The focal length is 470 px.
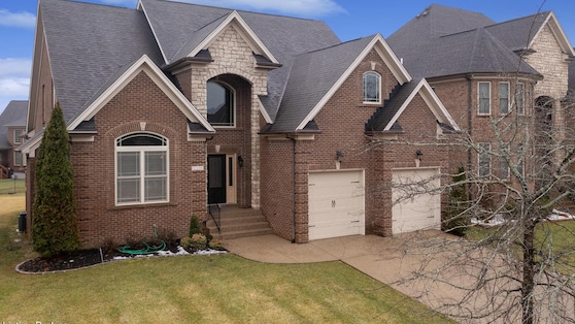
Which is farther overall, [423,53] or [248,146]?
[423,53]

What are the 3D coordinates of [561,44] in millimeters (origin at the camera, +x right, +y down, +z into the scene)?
(16187, -6918, 27469)

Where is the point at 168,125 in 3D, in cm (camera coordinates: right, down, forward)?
(-403, -124, 1605)

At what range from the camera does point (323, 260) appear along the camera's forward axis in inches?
574

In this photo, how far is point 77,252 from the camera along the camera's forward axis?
574 inches

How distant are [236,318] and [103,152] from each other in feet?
25.6

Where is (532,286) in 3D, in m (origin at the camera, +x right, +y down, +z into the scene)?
(3.45, 1.75, 6.58)

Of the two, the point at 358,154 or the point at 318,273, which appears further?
the point at 358,154

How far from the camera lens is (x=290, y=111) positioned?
17997 mm

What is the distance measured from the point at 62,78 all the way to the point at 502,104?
1992cm

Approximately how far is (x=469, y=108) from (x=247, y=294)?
603 inches

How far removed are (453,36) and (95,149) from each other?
2010cm

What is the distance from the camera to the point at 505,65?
22.4m

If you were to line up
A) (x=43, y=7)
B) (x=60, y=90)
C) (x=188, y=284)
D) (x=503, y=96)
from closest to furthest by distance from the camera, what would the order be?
(x=188, y=284) < (x=60, y=90) < (x=43, y=7) < (x=503, y=96)

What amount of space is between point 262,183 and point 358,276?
7.00 metres

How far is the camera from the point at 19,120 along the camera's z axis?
54.8 meters

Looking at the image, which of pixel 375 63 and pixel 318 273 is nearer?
pixel 318 273

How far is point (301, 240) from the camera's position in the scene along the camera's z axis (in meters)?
16.7

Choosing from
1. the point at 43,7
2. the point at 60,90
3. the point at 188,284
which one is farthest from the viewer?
the point at 43,7

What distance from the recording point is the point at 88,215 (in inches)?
588

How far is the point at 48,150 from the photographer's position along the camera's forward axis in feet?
45.0

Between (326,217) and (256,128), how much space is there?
182 inches

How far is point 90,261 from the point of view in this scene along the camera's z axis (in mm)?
13837
